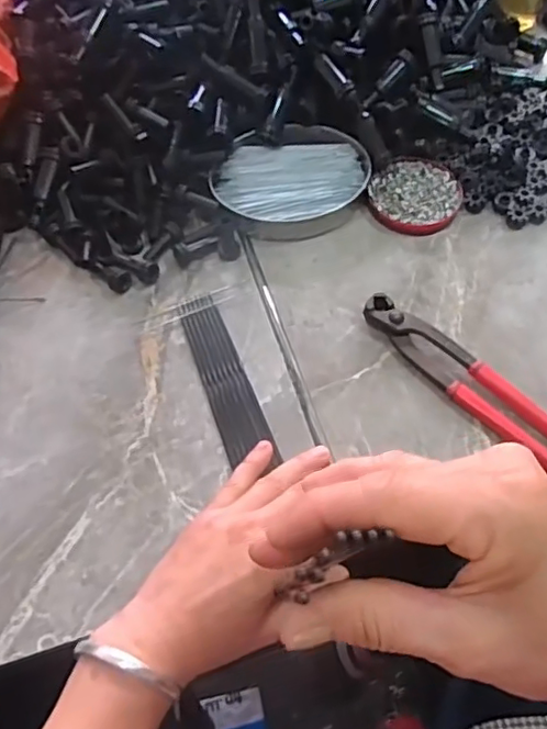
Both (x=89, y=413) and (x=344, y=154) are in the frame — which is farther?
(x=344, y=154)

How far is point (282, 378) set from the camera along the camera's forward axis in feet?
1.53

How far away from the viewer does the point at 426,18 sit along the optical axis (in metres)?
0.57

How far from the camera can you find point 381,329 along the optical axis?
0.48 metres

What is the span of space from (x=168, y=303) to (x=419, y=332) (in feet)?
0.64

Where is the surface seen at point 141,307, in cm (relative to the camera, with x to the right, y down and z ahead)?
(-10.2, -4.4, 50.1)

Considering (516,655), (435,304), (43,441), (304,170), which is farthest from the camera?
(304,170)

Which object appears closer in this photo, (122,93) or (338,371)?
(338,371)

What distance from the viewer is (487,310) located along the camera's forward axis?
19.42 inches

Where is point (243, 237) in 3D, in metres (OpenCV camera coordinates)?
(-0.024, -0.106, 0.537)

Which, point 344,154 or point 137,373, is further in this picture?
point 344,154

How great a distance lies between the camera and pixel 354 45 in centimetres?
54.9

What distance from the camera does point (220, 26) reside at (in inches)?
22.17

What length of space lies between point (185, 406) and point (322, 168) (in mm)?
250

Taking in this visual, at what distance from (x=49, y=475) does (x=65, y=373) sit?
7.8 centimetres

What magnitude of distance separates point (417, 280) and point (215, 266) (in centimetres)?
16.6

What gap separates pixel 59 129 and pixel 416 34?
32.6cm

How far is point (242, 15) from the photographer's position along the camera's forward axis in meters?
0.55

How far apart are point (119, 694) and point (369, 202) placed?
1.344ft

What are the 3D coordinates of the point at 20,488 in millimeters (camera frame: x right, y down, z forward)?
(-166, 82, 429)

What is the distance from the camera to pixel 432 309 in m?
0.49

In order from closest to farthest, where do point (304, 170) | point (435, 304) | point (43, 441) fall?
point (43, 441), point (435, 304), point (304, 170)

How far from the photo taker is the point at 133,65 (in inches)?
21.17
